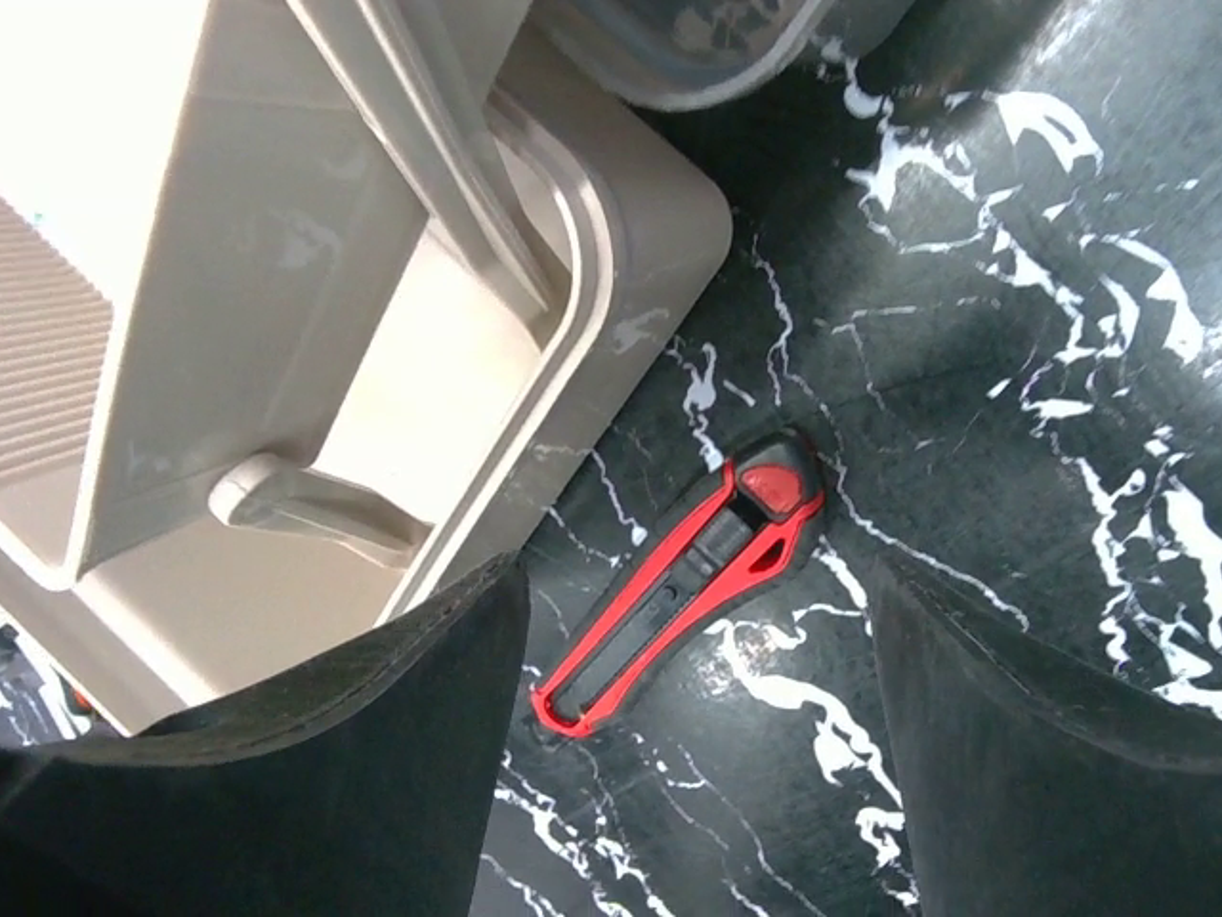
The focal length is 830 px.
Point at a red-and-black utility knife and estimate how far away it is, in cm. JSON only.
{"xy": [737, 533], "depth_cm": 24.3}
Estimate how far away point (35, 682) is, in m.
0.47
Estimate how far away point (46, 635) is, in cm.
24.4
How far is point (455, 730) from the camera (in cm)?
10.7
